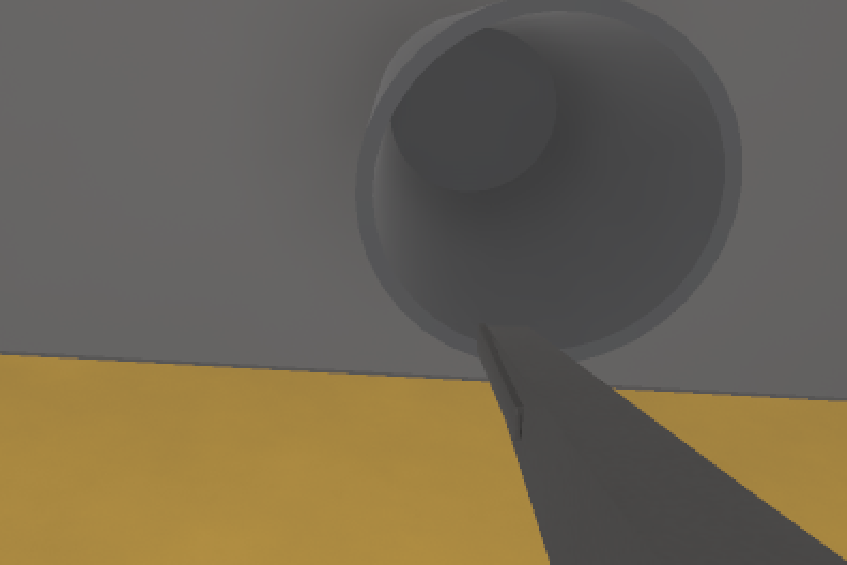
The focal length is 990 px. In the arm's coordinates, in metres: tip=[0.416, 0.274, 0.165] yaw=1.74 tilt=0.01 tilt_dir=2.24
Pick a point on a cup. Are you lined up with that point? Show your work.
Cup: at (548, 172)
Where the gripper would land: (255, 144)
Offset right in the picture ~ 0.069 m
Offset up in the picture ~ -0.004 m
Picture right, in the arm's axes = (cos(yaw), sin(yaw)) = (cos(1.74), sin(1.74)) = (-0.168, 0.986)
Picture up, in the arm's axes = (-sin(yaw), cos(yaw)) = (-0.986, -0.168)
Move = offset right * picture right + offset up * picture up = 0.069 * (-0.168, 0.986) + (-0.004) * (-0.986, -0.168) = (-0.008, 0.069) m
Goal = tip + move = (0.416, 0.274) + (-0.008, 0.069) = (0.408, 0.343) m
Distance to move = sqrt((-0.008)**2 + 0.069**2) = 0.069 m
Lined up (within 0.02 m)? 0.069 >= 0.02, so no
